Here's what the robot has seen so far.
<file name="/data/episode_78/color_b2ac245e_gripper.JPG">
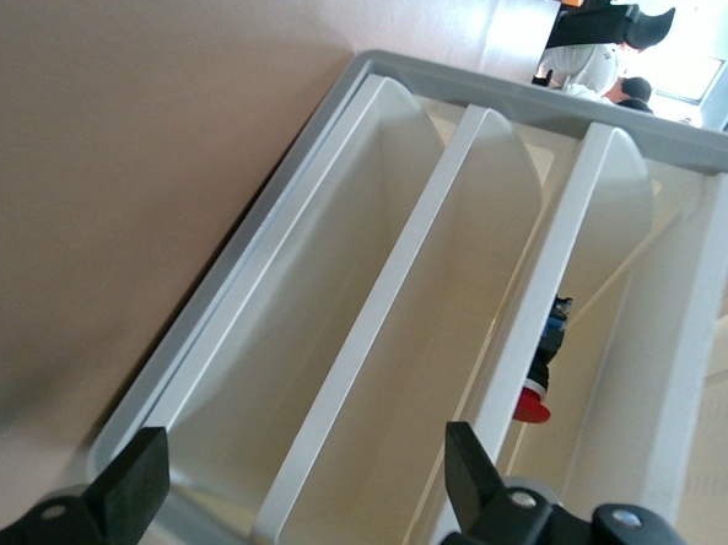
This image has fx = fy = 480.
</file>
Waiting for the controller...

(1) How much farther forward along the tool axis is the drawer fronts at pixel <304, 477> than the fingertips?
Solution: 2.8 centimeters
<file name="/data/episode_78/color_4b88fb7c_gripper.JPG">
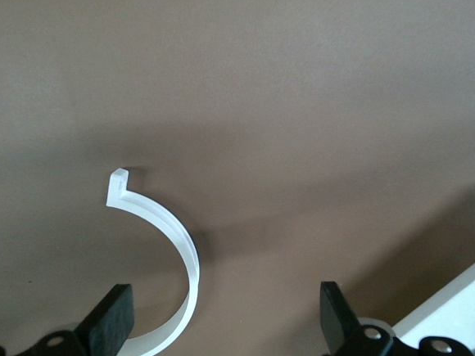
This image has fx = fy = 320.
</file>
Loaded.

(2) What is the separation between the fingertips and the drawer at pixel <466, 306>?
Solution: 18.8 centimeters
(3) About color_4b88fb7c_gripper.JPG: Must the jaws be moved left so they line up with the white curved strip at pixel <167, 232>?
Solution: Yes
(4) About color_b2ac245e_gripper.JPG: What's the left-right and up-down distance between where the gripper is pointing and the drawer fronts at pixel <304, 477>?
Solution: Left 0.4 centimeters, down 3.2 centimeters
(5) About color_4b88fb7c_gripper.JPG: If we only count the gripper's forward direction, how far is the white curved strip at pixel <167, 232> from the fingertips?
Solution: 9.0 centimeters
